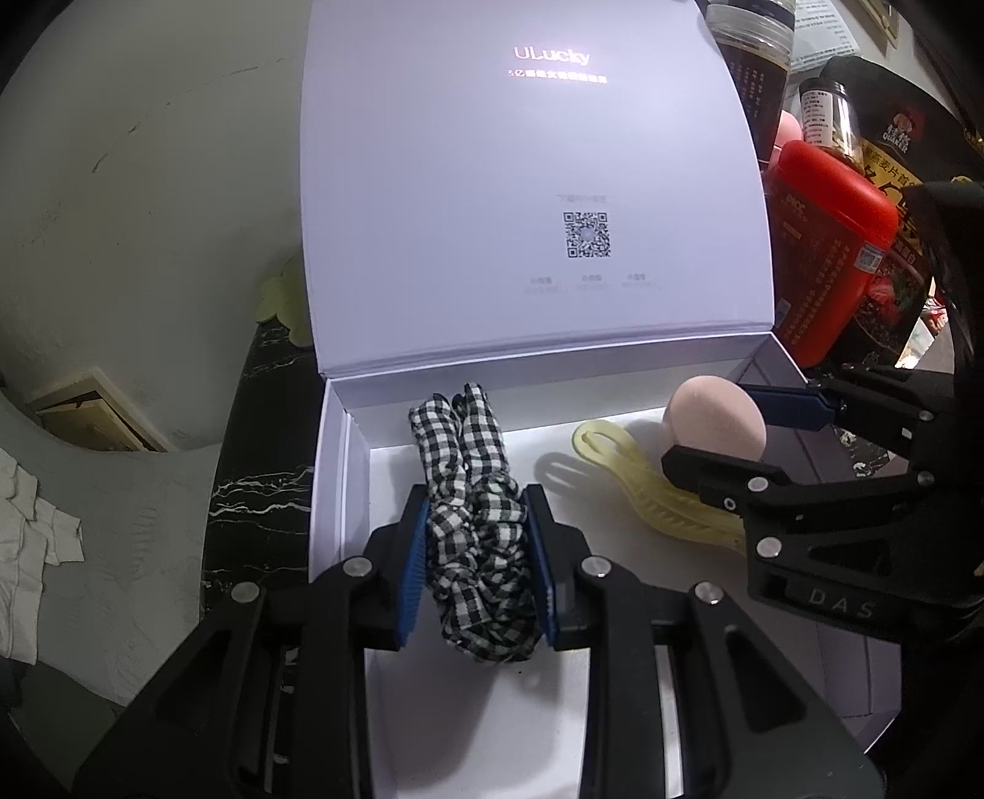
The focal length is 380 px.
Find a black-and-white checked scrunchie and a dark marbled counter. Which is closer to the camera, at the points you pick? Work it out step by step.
Black-and-white checked scrunchie: at (474, 491), depth ≈ 10.7 cm
Dark marbled counter: at (258, 491), depth ≈ 17.4 cm
Comparison: 10.7 < 17.4
Answer: black-and-white checked scrunchie
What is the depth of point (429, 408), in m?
0.127
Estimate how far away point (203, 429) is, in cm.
53.0
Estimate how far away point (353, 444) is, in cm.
15.8
